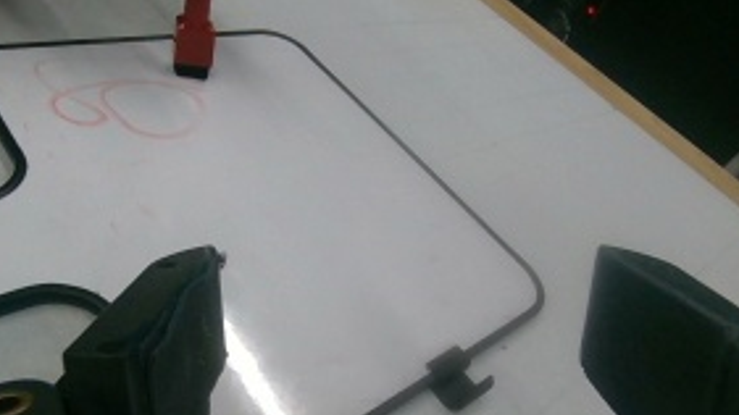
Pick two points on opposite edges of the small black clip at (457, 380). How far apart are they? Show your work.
True size ≈ 1.8 cm
Edge pixels: (435, 358), (474, 397)
Size in the image = √((474 − 435)² + (397 − 358)²) = 55 px
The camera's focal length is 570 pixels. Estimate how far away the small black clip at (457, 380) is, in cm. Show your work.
Distance from the camera = focal length × true size ÷ size in the image = 570 × 1.8 ÷ 55 = 18.7 cm
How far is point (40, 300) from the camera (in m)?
0.162
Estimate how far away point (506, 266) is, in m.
0.243
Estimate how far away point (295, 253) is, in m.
0.206
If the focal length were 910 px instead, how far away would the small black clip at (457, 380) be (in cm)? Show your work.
Distance from the camera = focal length × true size ÷ size in the image = 910 × 1.8 ÷ 55 = 29.8 cm
